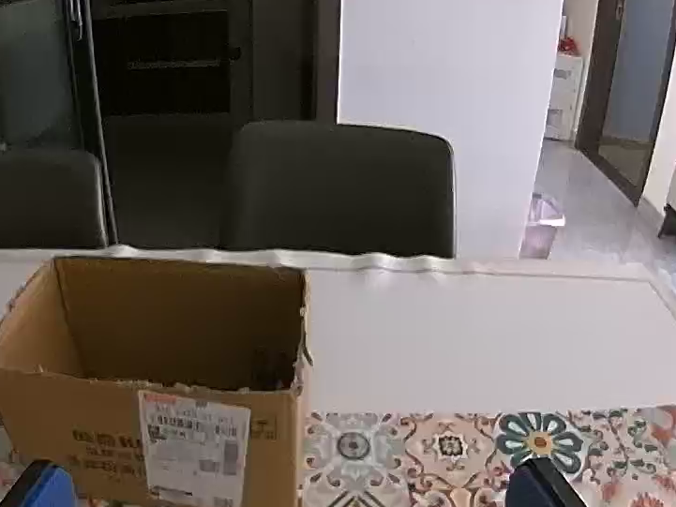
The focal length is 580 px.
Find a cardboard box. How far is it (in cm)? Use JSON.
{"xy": [153, 423], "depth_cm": 38.5}
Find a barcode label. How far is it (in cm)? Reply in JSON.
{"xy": [195, 444], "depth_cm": 39.5}
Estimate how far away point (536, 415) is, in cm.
54.5
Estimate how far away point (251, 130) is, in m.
0.930
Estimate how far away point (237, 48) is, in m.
1.659
